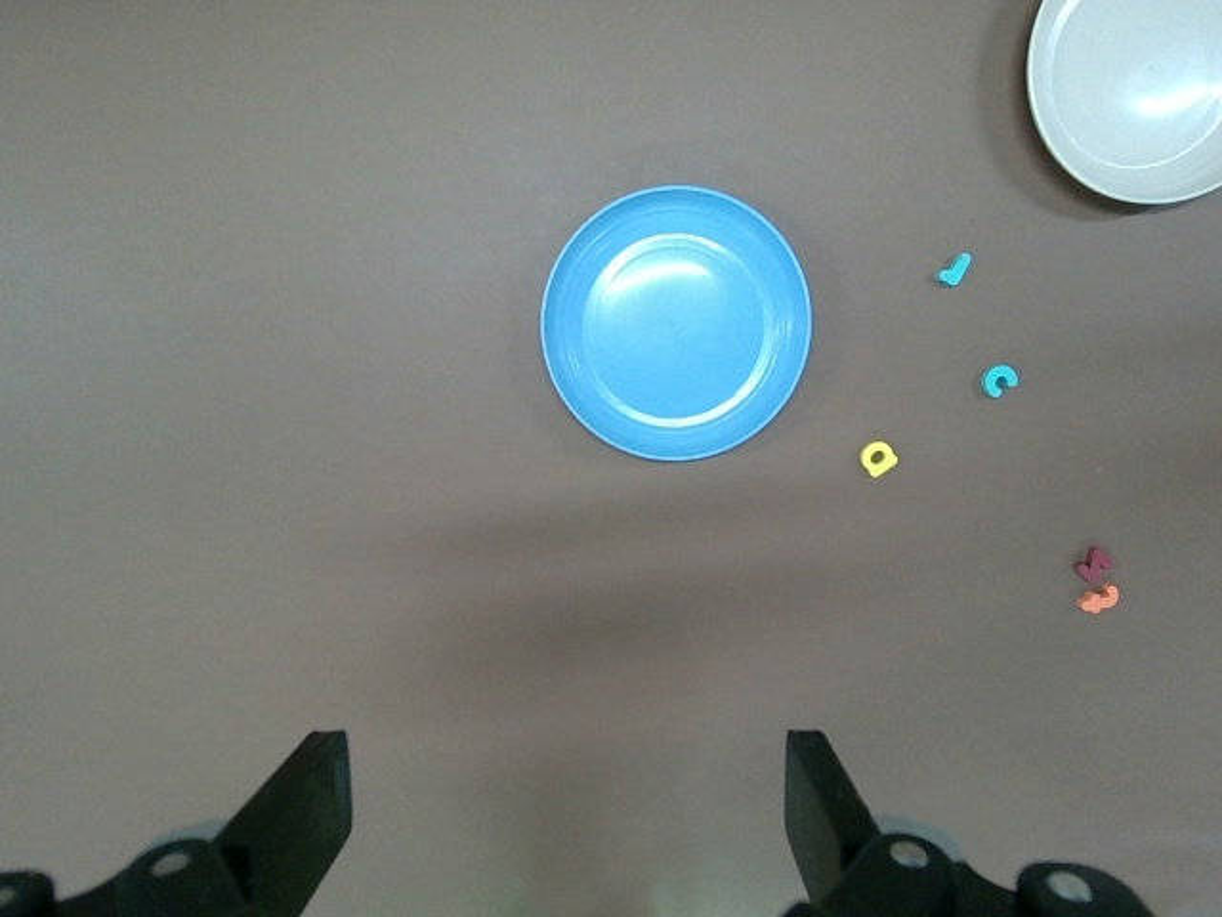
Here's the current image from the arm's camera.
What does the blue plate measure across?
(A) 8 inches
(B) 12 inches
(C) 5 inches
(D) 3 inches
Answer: A
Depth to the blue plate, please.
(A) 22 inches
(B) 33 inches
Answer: A
